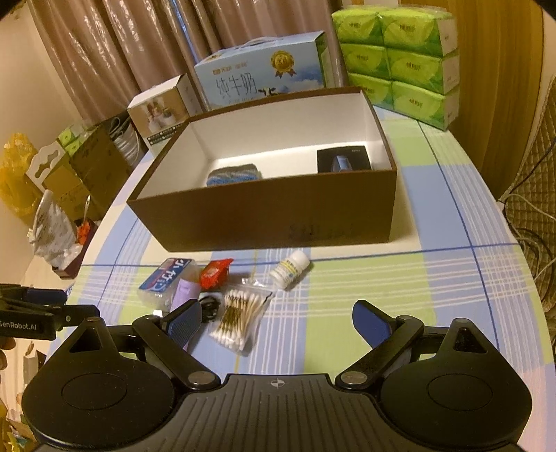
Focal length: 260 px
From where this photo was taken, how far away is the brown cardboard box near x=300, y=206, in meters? 0.285 m
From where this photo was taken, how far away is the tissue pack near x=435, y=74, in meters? 0.347 m
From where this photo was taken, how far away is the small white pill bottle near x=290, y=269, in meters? 0.309 m
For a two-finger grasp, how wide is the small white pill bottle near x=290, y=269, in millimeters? 28 mm
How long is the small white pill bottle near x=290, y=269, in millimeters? 50 mm
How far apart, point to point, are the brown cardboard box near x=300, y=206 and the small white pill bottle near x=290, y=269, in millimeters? 76 mm
